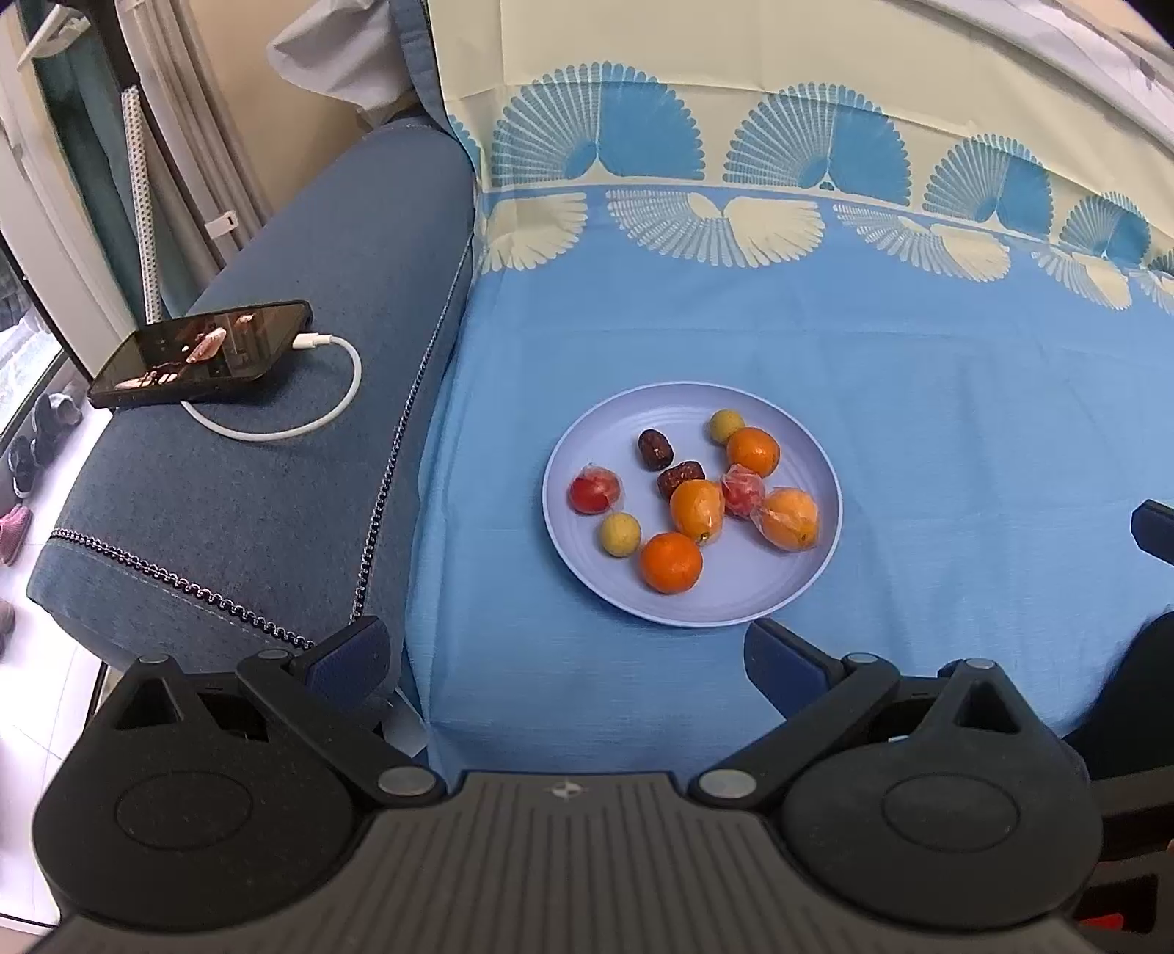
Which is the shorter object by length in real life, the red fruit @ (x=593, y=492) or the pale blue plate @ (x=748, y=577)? red fruit
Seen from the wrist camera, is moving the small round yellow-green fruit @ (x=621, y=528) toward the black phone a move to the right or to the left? left
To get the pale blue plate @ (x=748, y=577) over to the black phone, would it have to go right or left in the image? left
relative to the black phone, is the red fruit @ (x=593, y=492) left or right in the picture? right
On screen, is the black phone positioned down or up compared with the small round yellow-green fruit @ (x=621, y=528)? up
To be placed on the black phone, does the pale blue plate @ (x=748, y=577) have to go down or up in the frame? up
